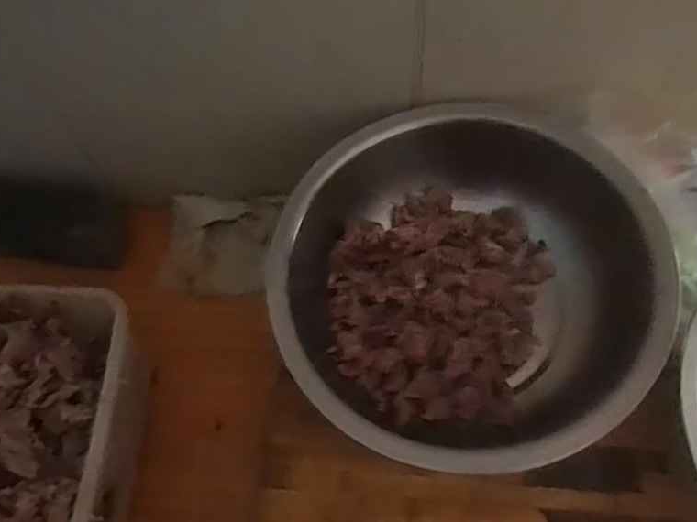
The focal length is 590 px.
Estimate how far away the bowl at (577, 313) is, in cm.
57.8
